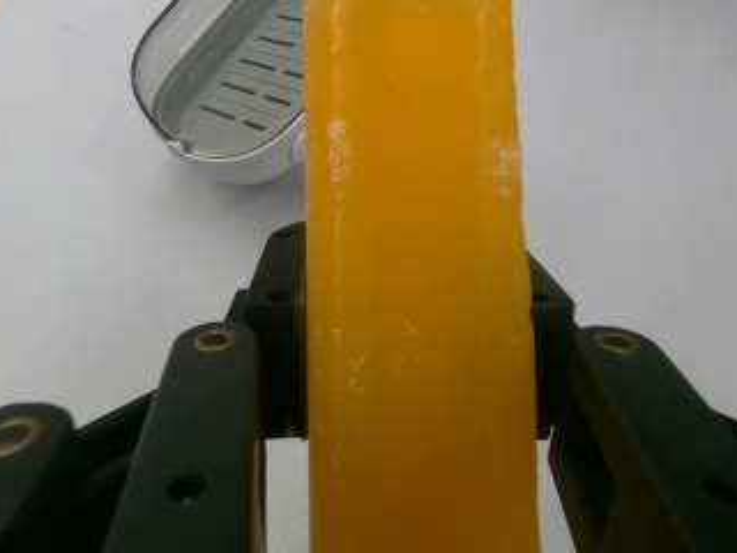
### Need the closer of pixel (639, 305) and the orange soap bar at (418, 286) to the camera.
the orange soap bar at (418, 286)

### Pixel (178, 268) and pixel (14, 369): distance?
3.5 inches

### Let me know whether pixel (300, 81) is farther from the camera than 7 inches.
yes

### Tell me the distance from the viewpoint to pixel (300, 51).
9.4 inches

